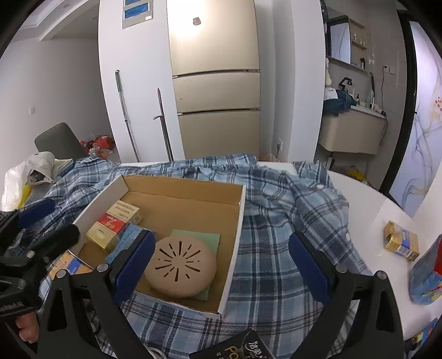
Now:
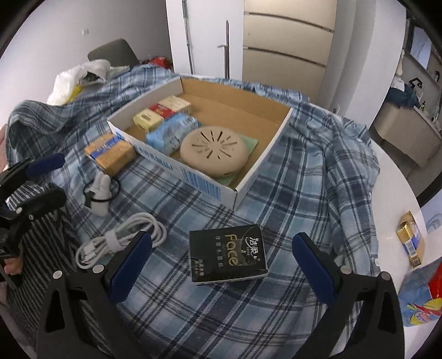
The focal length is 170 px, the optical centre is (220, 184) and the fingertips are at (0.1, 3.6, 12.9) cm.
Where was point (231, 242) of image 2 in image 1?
[233, 354]
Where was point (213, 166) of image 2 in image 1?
[185, 287]
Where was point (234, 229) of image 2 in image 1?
[230, 341]
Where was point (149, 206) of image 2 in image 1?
[137, 335]
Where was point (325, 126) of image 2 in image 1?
[282, 188]
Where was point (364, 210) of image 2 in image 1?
[349, 261]
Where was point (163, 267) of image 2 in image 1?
out of view
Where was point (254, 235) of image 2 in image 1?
[252, 339]
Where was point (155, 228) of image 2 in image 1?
[154, 356]
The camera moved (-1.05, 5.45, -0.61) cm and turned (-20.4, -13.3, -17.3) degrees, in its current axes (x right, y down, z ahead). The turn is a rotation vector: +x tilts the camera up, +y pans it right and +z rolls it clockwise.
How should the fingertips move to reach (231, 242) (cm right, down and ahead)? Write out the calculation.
In image 1: (233, 354)
Lens distortion: too large to triangulate
Depth by eye ≈ 13.7 cm
Right of the camera ≈ 0.9 cm
Down from the camera ≈ 4.9 cm
From the fingertips = (right, down, depth) − fingertips = (0.9, 4.9, 13.7) − (0.1, 3.6, 12.9) = (0.8, 1.3, 0.8) cm
Between the fingers? maybe
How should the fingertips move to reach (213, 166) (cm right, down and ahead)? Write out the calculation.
In image 1: (185, 287)
Lens distortion: too large to triangulate
Depth by eye ≈ 17.4 cm
Right of the camera = (x − centre x) × depth ÷ focal length = (213 − 220) × 17.4 ÷ 170 = -0.7 cm
Down from the camera = (y − centre y) × depth ÷ focal length = (166 − 184) × 17.4 ÷ 170 = -1.8 cm
From the fingertips = (right, down, depth) − fingertips = (-0.7, -1.8, 17.4) − (0.1, 3.6, 12.9) = (-0.8, -5.4, 4.5) cm
Between the fingers? no
